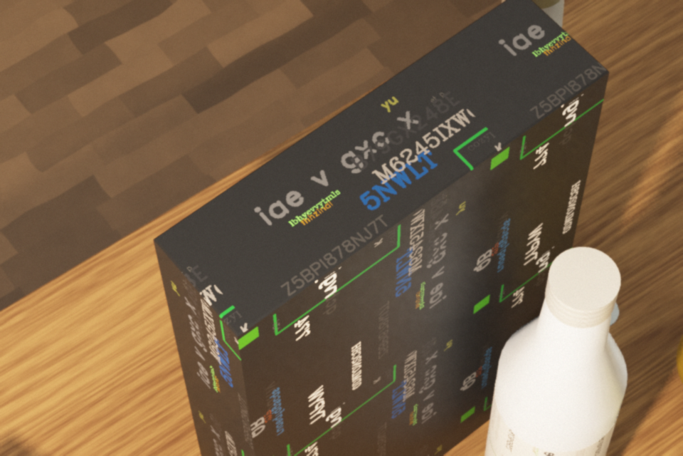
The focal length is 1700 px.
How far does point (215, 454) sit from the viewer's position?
2.647ft

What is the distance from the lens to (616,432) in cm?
92.7

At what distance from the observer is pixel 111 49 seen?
5.912 feet

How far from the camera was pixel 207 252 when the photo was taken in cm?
65.0

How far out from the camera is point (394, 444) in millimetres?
850

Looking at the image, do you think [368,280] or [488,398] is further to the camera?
[488,398]

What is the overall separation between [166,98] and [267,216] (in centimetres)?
113.0

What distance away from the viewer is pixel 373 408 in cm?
79.1

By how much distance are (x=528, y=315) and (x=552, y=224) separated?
8.5 cm

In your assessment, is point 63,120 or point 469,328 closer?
point 469,328

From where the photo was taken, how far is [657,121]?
1.028 meters

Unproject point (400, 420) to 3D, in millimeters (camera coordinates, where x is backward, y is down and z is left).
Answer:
(-830, 94, -29)

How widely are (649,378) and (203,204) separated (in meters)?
0.277

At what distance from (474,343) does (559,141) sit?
0.484 ft

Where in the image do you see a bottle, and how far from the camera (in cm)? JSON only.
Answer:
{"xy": [562, 367], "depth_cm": 75.3}

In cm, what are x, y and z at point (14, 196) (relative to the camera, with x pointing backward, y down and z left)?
(-171.3, -3.2, 32.9)

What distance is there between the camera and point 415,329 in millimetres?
754

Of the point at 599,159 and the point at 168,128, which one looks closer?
the point at 599,159
